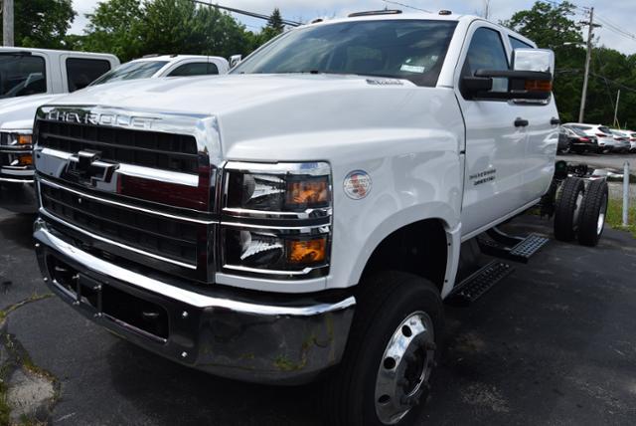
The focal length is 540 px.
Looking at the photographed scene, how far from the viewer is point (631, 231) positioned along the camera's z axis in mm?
7480

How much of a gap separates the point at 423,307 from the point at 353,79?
115 cm

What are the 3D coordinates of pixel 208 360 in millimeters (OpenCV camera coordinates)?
(-401, 540, 1983)

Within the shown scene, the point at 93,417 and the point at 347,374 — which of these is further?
the point at 93,417

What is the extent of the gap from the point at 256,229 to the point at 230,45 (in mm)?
26561

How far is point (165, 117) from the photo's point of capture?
78.2 inches

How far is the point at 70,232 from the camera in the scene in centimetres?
255

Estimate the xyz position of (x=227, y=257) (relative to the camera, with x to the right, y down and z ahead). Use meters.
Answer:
(-0.32, 0.16, 1.94)

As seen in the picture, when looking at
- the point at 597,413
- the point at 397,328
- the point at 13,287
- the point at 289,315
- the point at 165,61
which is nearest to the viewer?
the point at 289,315

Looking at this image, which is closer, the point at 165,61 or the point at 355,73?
the point at 355,73

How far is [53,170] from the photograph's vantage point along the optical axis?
258 centimetres

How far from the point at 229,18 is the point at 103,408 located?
27.1 meters

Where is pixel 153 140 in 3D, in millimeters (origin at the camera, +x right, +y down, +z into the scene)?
(-624, -273, 2057)

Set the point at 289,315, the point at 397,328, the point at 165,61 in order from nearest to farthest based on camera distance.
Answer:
1. the point at 289,315
2. the point at 397,328
3. the point at 165,61

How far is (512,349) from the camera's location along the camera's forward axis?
3.58m

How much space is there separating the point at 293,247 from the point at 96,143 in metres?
1.00

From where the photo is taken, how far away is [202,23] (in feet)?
82.9

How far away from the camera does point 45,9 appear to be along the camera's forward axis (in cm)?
3744

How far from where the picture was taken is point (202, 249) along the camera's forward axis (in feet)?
6.38

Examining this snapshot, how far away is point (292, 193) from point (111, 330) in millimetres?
1066

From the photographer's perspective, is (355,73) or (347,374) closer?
(347,374)

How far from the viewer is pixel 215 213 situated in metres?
1.90

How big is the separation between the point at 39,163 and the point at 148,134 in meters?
1.01
